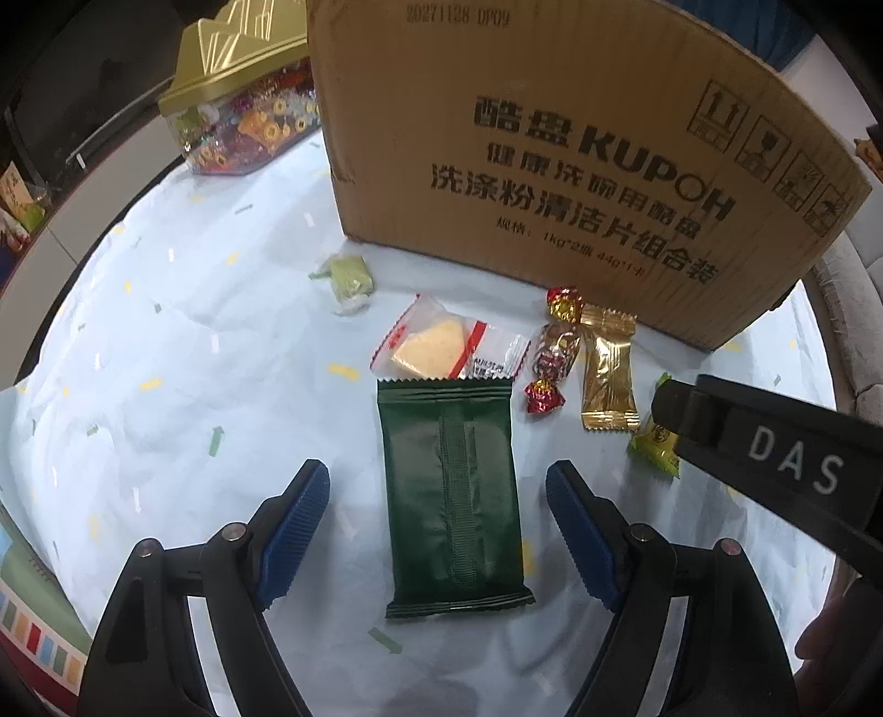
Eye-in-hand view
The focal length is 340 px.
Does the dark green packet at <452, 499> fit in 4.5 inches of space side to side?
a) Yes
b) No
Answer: a
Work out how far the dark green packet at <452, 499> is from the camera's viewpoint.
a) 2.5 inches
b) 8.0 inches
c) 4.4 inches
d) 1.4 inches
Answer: c
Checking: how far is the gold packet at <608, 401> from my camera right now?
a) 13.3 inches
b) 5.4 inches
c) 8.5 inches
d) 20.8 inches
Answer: b
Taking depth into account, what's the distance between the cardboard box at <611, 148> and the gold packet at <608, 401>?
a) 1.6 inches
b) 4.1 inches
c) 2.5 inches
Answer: b
